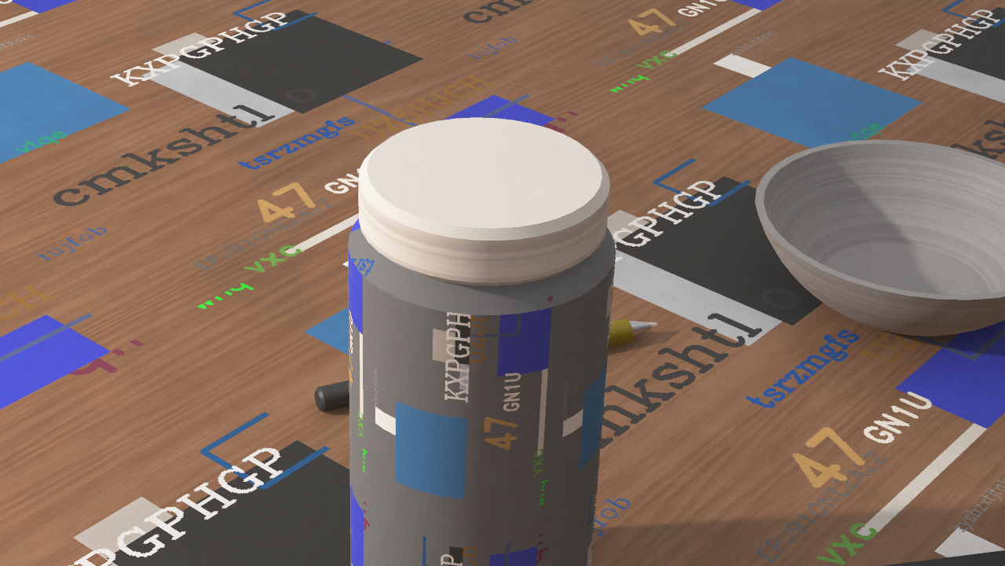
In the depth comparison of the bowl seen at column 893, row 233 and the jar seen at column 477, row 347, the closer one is the jar.
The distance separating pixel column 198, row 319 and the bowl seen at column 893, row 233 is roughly 25.5 cm.
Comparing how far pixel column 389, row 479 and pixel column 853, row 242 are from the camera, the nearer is pixel column 389, row 479.
